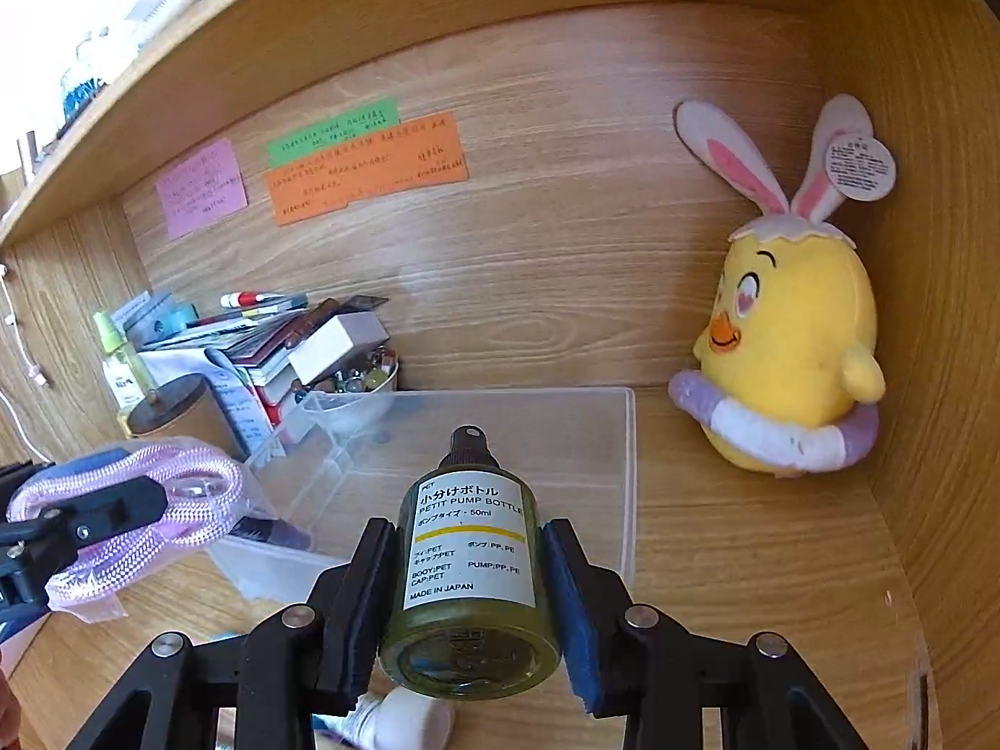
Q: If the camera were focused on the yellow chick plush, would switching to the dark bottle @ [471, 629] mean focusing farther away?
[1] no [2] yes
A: 1
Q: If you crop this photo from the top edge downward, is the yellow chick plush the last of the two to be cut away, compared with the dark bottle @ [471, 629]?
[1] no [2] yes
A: 1
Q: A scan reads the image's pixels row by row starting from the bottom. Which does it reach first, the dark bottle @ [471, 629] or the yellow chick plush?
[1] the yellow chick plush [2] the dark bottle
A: 2
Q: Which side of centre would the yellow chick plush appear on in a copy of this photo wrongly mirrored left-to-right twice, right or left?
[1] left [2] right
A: 2
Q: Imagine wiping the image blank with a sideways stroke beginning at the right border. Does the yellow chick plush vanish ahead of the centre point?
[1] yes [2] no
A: 1
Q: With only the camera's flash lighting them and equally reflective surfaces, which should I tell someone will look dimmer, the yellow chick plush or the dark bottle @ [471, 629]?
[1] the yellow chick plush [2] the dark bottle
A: 1
